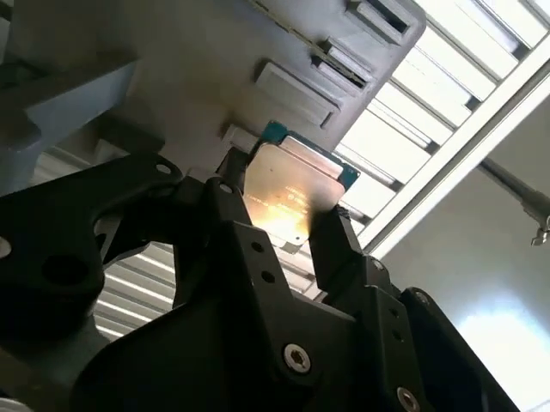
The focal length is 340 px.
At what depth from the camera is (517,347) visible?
68.59 inches

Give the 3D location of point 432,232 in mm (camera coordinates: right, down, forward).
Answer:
(629, 106, 1344)

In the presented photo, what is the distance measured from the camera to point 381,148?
261 mm

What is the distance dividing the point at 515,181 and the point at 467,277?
1.190 m

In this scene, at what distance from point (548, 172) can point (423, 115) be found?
1.305 meters

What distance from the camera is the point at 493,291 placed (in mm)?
1520

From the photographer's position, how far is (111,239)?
0.292ft

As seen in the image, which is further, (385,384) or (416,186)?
(416,186)

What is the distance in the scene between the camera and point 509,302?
1.558m

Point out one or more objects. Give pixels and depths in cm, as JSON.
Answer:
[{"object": "grey tray", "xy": [173, 51], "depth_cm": 21.6}, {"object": "cpu", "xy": [291, 184], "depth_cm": 13.7}]

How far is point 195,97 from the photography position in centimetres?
23.1

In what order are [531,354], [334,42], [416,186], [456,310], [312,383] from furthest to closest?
1. [531,354]
2. [456,310]
3. [416,186]
4. [334,42]
5. [312,383]

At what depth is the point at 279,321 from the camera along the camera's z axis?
67 mm

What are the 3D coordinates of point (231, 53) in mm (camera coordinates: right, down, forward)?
(-27, -98, 217)

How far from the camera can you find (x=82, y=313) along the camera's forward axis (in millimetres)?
61

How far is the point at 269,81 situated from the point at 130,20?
9.2cm

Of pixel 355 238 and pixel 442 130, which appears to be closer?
pixel 355 238

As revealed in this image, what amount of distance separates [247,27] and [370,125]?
0.363 ft
